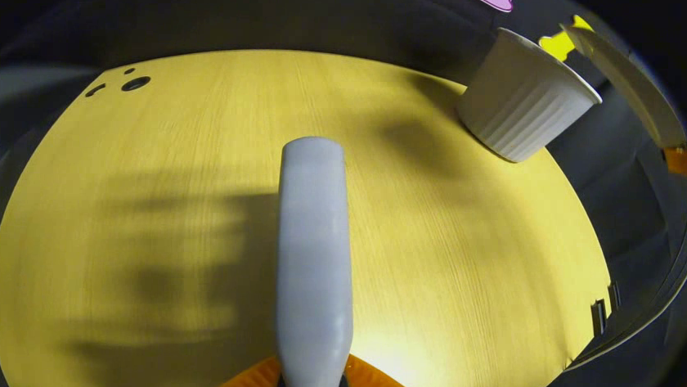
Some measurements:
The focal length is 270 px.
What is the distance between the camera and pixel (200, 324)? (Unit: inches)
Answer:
5.6 inches
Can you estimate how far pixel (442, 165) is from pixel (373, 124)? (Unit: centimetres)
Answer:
10.7 centimetres
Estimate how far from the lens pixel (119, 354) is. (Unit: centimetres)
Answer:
10.2 centimetres
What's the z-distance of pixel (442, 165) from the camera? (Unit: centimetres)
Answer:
32.6 centimetres
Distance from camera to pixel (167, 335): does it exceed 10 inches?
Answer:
no
